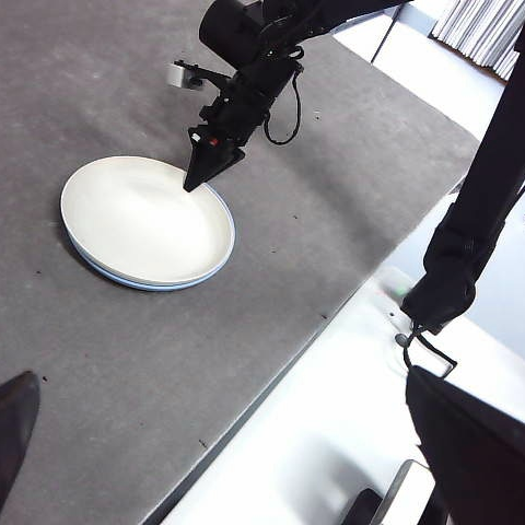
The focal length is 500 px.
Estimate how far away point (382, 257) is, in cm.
69.2
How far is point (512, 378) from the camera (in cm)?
61.0
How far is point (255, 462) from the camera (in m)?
0.468
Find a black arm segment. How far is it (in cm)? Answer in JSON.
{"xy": [479, 197], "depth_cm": 51.9}
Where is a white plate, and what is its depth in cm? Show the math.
Location: (146, 212)
Endpoints: (61, 199), (232, 250)
Span in the image = √((232 - 61)² + (250 - 199)²) = 178 px
True span ≈ 20.4 cm
Depth = focal length · true span / span in the image = 500 · 20.4 / 178 = 57.3 cm
